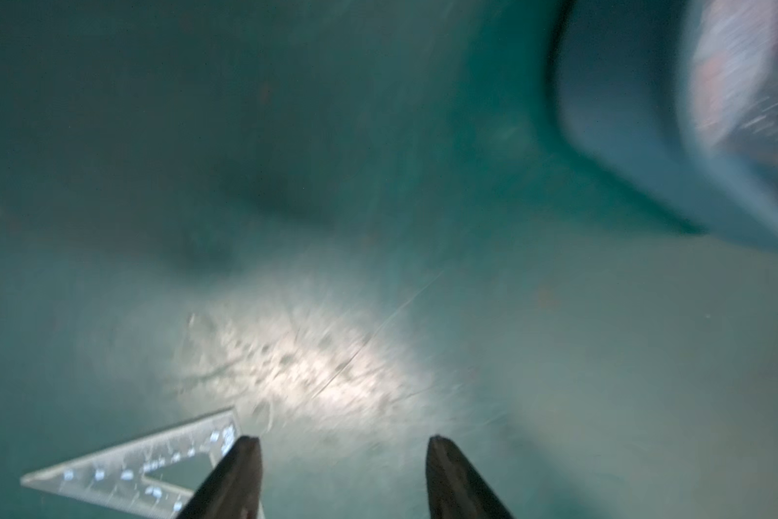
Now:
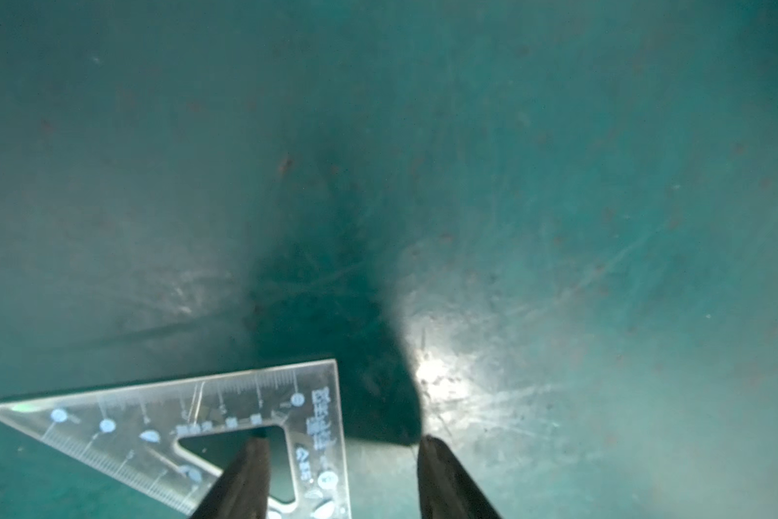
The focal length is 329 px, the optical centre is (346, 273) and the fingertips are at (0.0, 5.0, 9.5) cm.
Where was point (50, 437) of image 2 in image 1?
[63, 490]
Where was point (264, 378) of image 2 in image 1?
[193, 427]
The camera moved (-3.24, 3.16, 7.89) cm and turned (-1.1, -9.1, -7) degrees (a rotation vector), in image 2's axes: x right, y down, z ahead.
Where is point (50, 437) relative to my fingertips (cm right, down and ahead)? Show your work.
Same point in image 1: (63, 490)
Lens distortion: small
Without the rotation = (63, 490) rotated by (1.1, 9.1, 7) degrees = (126, 429)
Parallax in x = 126 - 50 = 76 px
Pixels from centre = 126 - 346 = -220 px
Depth = (focal length · move right - pixels from centre · move ahead) / parallax = (329 · (-3.24) - (-220) · 7.89) / 76 = (-1065.96 - (-1735.8)) / 76 = 669.84 / 76 = 8.8 cm
Right of the camera ≈ -8.0 cm
Down from the camera ≈ 4.2 cm
From the fingertips = (right, down, depth) - fingertips = (-8.0, 4.2, 8.8) - (0.0, 5.0, 9.5) = (-8.0, -0.8, -0.7) cm
Between the fingers? no
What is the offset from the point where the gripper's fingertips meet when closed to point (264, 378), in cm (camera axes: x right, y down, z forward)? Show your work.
Same point in image 1: (193, 427)
Lens distortion: small
Without the rotation = (193, 427) rotated by (1.1, 9.1, 7) degrees = (238, 395)
Parallax in x = 238 - 264 = -26 px
Pixels from centre = 238 - 346 = -108 px
Depth = (focal length · move right - pixels from centre · move ahead) / parallax = (329 · (-3.24) - (-108) · 7.89) / (-26) = (-1065.96 - (-852.12)) / (-26) = -213.84 / (-26) = 8.2 cm
Right of the camera ≈ -2.1 cm
Down from the camera ≈ 2.4 cm
From the fingertips = (right, down, depth) - fingertips = (-2.1, 2.4, 8.2) - (0.0, 5.0, 9.5) = (-2.1, -2.6, -1.3) cm
Between the fingers? no
